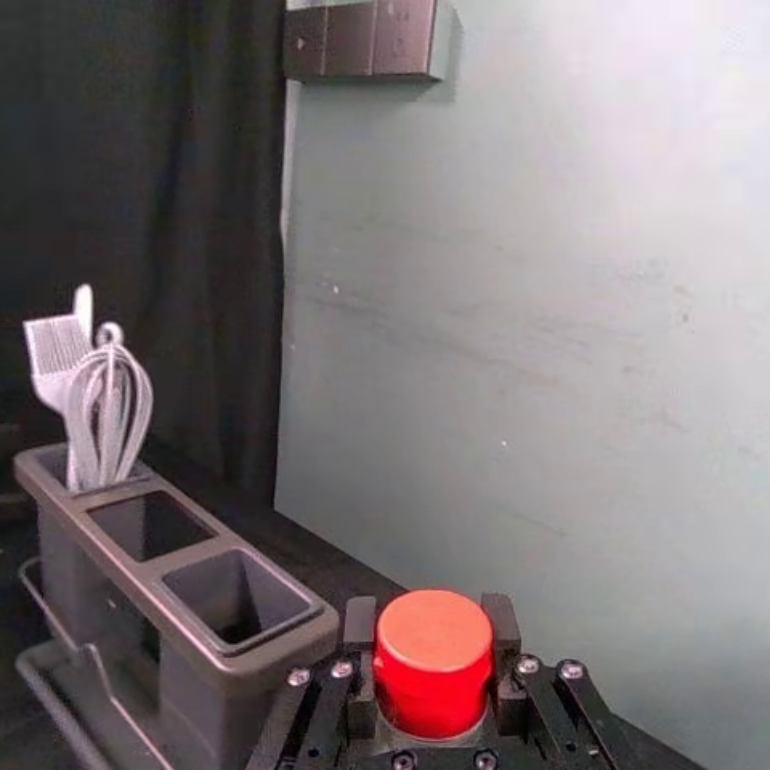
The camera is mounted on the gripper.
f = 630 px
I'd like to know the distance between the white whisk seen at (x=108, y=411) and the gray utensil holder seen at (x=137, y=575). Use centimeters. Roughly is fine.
12
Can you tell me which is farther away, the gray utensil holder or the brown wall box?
brown wall box
